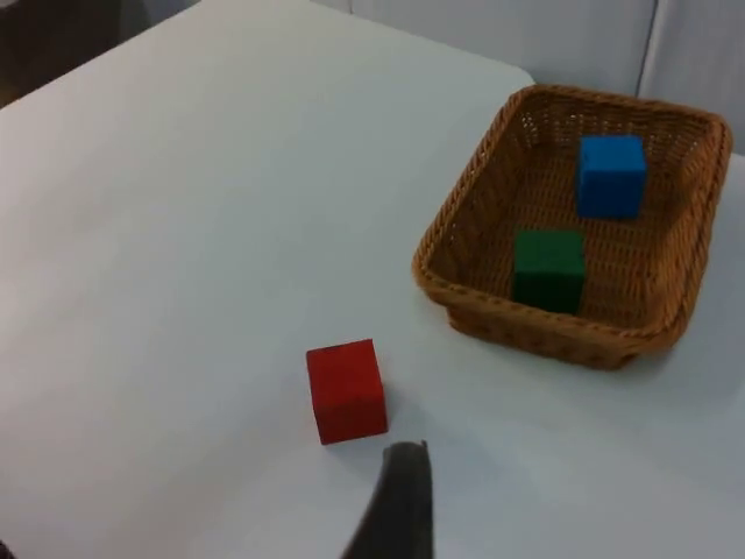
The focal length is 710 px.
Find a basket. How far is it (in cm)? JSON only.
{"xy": [466, 249], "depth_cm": 59.1}
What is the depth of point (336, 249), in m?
0.641
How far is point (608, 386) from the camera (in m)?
0.518
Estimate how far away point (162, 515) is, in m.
0.477
